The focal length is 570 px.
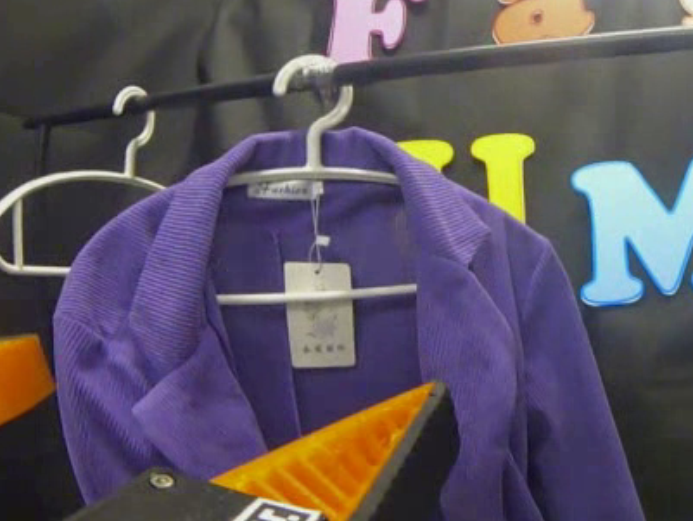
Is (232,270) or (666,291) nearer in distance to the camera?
(232,270)

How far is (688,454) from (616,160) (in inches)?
25.64

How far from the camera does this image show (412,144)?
1.133 meters

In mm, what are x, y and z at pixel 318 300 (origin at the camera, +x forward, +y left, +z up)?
(407, 21, -33)

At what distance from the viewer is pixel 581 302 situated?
0.931 metres

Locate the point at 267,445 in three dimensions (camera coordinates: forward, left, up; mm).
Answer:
(410, 74, -160)

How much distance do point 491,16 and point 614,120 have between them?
1.316ft

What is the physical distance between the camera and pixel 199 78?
52.67 inches

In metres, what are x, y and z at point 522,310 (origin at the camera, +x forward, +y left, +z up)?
(0.422, -0.136, -0.047)

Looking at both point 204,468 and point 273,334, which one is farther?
point 273,334

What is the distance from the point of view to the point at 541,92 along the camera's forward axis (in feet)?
3.319

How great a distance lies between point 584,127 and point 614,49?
0.751 m

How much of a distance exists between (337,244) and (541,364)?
192 mm

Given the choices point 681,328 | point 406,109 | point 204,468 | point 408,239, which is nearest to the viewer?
point 204,468

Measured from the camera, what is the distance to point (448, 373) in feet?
1.186

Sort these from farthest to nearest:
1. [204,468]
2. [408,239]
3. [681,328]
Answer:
[681,328], [408,239], [204,468]

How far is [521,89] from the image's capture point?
1.034 metres

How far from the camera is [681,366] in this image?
2.723ft

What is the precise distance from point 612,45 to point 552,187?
0.737m

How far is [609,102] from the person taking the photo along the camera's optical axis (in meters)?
0.936

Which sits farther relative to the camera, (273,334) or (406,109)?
(406,109)

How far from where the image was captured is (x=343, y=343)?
0.423 metres

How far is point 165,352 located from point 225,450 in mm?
79
